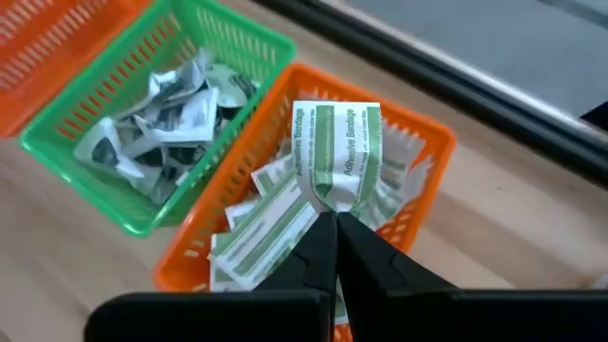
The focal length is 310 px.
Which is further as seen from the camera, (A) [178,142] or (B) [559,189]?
(B) [559,189]

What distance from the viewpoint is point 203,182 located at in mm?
185

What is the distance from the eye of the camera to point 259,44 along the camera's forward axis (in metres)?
0.215

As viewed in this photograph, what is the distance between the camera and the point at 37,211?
0.232 m

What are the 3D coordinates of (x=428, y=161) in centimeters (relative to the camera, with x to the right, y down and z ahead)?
(7.3, -0.6, 18.6)

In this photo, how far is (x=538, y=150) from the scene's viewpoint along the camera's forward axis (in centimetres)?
22.3

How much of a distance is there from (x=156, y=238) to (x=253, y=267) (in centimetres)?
10.2

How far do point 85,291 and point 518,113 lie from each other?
13.16 inches

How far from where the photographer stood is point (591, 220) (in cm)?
20.8

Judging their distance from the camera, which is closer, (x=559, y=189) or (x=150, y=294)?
(x=150, y=294)

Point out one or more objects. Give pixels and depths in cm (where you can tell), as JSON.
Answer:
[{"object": "green basket", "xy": [249, 42], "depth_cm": 22.0}, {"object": "green-and-white strip", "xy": [338, 151]}]

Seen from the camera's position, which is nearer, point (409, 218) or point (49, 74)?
point (409, 218)

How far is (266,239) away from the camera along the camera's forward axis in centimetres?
16.7

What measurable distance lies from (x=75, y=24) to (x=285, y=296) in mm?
350

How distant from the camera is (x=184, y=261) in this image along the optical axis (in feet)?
0.563

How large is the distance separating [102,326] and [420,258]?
0.204m

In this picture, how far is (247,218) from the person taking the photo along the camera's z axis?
17.6 cm

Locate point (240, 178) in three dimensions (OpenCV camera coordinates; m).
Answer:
(-0.042, 0.004, 0.191)
